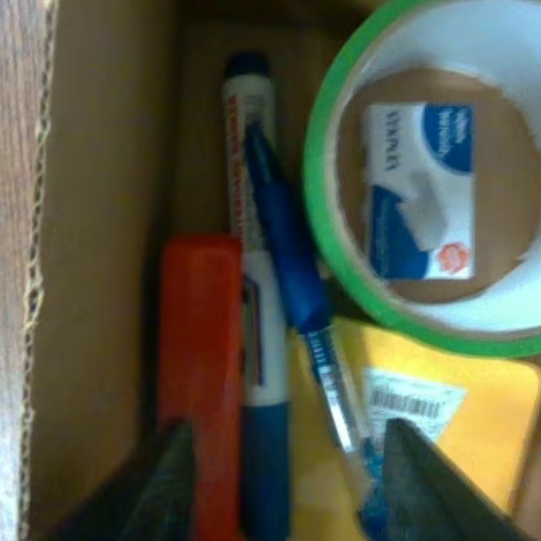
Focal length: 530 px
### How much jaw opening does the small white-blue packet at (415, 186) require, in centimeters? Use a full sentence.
For the small white-blue packet at (415, 186), the width is 3.2 centimeters.

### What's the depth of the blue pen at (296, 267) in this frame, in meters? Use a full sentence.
The estimated depth of the blue pen at (296, 267) from the camera is 0.143 meters.

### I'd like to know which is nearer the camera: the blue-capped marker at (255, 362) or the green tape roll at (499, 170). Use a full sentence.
Depth-wise, of the blue-capped marker at (255, 362) and the green tape roll at (499, 170), the nearer is the blue-capped marker.

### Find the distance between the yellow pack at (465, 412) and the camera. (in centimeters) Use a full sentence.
The distance from the camera to the yellow pack at (465, 412) is 15.7 centimeters.

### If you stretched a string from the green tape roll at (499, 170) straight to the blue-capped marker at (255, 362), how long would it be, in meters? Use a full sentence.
The actual distance between the green tape roll at (499, 170) and the blue-capped marker at (255, 362) is close to 0.097 meters.

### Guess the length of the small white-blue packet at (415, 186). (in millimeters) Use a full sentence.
The physical length of the small white-blue packet at (415, 186) comes to roughly 52 millimeters.

